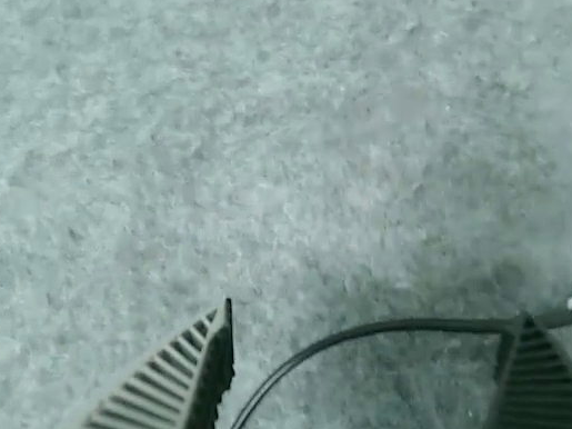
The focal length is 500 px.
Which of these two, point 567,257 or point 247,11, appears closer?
point 567,257

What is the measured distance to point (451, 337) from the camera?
0.586 ft

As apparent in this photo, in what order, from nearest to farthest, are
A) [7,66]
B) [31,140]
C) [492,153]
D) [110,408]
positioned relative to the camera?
[110,408]
[492,153]
[31,140]
[7,66]

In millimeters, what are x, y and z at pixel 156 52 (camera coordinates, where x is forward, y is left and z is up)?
(247, 63, 79)

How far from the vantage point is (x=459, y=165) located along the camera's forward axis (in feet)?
0.664

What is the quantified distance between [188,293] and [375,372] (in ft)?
0.256

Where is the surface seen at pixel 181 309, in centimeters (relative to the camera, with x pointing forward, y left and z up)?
(19.7, 4.1, -3.7)

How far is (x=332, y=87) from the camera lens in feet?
0.742

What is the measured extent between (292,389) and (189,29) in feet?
0.580

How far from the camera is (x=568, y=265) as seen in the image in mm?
183

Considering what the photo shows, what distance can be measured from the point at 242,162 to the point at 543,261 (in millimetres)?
124

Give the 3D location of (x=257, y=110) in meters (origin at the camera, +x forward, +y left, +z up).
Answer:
(0.226, 0.013, 0.047)

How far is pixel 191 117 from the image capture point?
0.229 m

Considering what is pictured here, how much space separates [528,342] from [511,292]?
0.084 meters

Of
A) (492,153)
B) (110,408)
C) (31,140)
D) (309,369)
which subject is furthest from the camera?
(31,140)

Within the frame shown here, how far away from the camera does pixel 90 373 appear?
192mm

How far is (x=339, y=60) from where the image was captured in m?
0.232

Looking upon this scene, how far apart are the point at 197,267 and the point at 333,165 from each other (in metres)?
0.071

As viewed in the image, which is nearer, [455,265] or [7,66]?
[455,265]

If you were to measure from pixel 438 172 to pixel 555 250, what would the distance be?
0.051 meters

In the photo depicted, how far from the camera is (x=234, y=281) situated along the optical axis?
19.8 centimetres

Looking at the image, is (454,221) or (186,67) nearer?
(454,221)

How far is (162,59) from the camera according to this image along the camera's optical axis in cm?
24.5
